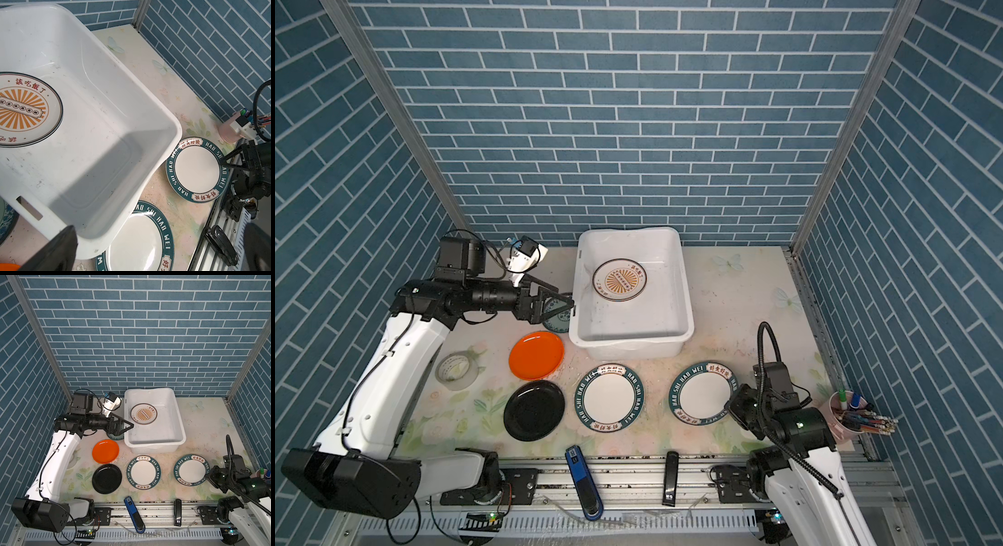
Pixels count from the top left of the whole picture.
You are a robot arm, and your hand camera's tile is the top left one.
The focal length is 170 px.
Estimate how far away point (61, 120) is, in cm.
39.2
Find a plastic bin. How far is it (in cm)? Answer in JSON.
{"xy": [106, 125], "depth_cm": 47.9}
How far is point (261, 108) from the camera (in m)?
0.73
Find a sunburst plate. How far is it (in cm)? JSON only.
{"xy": [9, 109], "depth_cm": 36.2}
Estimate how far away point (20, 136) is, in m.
0.35
